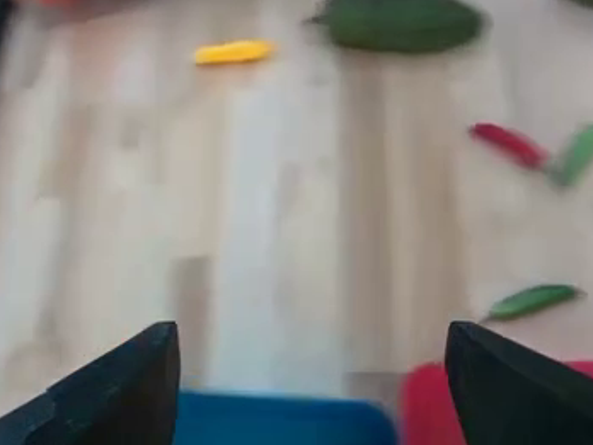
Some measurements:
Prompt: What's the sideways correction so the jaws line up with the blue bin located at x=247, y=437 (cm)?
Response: 2.0 cm to the left

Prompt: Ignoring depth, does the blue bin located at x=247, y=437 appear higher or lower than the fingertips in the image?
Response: lower

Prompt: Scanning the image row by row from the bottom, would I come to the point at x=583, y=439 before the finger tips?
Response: yes

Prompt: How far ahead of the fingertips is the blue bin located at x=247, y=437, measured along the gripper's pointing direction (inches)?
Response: 7.7 in

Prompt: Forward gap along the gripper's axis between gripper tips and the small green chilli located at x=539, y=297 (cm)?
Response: 22.2 cm

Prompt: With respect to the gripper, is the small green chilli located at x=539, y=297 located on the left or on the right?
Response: right

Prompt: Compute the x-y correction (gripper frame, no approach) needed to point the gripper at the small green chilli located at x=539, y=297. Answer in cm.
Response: 16.4 cm to the right; 8.9 cm down

